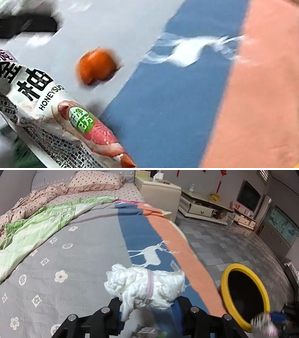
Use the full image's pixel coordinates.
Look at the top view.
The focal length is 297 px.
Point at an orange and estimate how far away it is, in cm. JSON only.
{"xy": [96, 65], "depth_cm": 39.7}
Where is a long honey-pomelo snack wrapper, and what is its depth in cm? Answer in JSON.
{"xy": [49, 116], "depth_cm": 13.3}
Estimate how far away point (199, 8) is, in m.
0.526
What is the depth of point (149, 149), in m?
0.301
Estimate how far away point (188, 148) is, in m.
0.296
